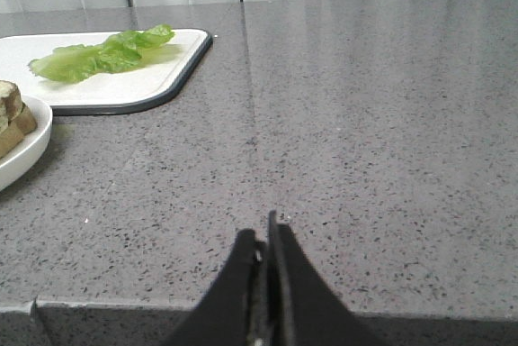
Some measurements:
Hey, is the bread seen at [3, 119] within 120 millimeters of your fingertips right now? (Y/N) N.
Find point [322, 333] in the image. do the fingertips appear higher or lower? In the image, the fingertips appear higher than point [322, 333].
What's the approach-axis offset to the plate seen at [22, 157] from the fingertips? Around 16.6 centimeters forward.
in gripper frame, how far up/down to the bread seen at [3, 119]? The gripper should go 2.6 centimeters down.
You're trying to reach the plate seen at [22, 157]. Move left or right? The answer is left.
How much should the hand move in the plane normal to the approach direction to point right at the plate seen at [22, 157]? You'd move 15.5 centimeters left and 4.0 centimeters down.
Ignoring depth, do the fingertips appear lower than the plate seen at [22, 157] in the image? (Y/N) Y.
